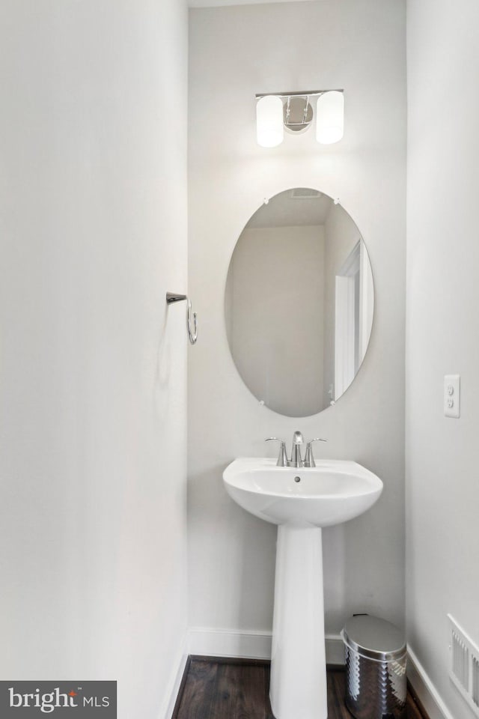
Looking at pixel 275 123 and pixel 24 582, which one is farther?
pixel 275 123

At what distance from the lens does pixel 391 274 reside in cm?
178

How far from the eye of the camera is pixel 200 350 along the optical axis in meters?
1.84

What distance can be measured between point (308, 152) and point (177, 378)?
1041 mm

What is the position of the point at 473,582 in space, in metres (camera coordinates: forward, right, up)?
(1.17, 0.61, -0.58)

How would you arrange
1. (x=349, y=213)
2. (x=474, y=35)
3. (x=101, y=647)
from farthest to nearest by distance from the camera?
(x=349, y=213) > (x=474, y=35) > (x=101, y=647)

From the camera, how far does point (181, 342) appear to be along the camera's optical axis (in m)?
1.71

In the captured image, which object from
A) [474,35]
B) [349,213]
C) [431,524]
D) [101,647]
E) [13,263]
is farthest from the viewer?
[349,213]

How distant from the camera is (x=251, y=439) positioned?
5.95 feet

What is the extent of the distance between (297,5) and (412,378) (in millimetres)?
1551

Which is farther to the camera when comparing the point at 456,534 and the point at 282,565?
the point at 282,565

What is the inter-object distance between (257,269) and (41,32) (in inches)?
49.3

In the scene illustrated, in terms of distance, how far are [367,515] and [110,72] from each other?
1642 millimetres

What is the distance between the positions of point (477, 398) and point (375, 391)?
603 mm

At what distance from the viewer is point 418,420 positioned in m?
1.62

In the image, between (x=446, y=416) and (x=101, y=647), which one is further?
(x=446, y=416)

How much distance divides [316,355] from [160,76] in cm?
110

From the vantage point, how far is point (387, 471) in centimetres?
176

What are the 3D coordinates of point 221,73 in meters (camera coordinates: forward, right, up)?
(1.84, -0.07, 1.16)

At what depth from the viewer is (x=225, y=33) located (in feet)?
6.02

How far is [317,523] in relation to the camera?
1.38m

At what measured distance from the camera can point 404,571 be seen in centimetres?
174

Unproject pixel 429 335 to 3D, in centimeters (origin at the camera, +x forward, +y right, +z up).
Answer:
(151, 63, 8)
